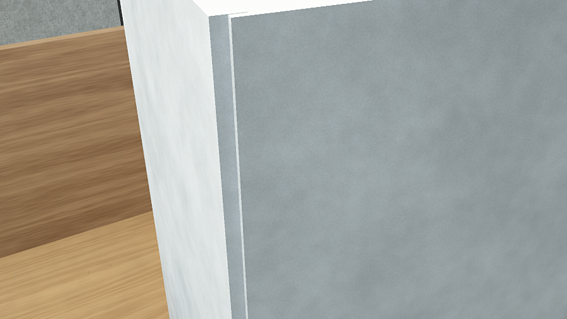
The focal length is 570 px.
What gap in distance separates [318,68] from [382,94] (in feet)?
0.12

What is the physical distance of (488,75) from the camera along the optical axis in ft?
0.89

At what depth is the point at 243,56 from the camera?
21.9cm

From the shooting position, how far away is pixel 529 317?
39.4 cm

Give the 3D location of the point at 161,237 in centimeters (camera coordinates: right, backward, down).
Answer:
(-12.3, -57.0, 7.8)

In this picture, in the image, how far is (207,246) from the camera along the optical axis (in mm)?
317

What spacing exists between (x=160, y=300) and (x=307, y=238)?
619mm

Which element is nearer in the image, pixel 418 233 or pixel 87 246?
pixel 418 233

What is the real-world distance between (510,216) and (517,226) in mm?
11

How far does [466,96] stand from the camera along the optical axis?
0.894ft

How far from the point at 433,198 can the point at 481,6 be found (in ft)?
0.33

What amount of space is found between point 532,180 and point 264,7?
0.19 metres

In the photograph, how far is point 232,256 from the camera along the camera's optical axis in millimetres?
270

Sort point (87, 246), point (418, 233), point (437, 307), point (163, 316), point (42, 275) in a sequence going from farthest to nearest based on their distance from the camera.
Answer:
point (87, 246), point (42, 275), point (163, 316), point (437, 307), point (418, 233)

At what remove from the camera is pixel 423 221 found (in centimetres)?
30.4

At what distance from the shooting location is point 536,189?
32.8cm

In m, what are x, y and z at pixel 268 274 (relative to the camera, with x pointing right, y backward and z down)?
(-0.007, -0.280, 0.057)

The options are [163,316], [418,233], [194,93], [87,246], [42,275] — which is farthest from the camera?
[87,246]

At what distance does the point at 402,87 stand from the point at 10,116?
738 millimetres

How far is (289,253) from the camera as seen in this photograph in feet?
0.91

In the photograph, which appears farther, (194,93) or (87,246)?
(87,246)

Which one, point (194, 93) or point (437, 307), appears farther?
point (437, 307)

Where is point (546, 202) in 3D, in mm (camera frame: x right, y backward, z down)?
(157, -338, 25)
